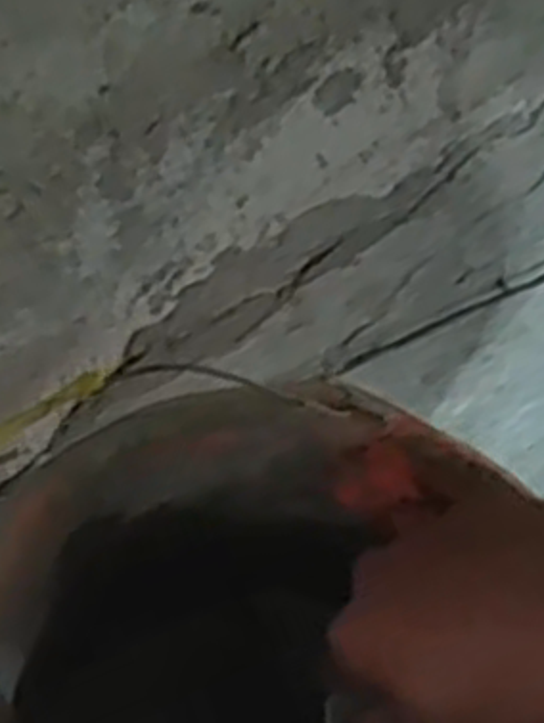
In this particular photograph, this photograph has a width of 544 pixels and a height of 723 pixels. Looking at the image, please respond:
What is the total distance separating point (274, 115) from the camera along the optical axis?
0.52m

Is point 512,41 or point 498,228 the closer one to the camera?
point 512,41

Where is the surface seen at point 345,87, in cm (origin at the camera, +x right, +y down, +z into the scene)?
(3.1, -11.5, 53.4)

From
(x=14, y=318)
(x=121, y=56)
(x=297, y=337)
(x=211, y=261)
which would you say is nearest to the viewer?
(x=121, y=56)

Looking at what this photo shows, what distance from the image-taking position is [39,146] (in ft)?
1.40

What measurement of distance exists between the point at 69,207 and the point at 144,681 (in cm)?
26.5

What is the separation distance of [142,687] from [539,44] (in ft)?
1.24

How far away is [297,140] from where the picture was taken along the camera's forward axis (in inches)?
21.61

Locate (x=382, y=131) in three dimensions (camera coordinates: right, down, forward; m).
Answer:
(0.052, -0.107, 0.592)

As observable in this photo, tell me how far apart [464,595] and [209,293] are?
0.808ft

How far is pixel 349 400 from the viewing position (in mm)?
520

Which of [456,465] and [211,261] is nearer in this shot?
[456,465]

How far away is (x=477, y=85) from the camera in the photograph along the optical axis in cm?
61.8

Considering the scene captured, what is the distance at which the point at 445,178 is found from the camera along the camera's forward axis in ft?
2.28

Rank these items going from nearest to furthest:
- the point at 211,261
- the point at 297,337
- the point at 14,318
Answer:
the point at 14,318 → the point at 211,261 → the point at 297,337

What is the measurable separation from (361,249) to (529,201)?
17.6cm

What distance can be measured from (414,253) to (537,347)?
50.3 centimetres

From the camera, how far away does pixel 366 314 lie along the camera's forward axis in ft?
2.66

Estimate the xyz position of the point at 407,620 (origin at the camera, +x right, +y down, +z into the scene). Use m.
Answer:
(0.047, 0.091, 0.433)

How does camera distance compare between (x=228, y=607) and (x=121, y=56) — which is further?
(x=228, y=607)

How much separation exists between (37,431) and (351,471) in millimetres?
182

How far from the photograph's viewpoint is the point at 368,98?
55.4 cm

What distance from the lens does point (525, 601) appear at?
409 millimetres
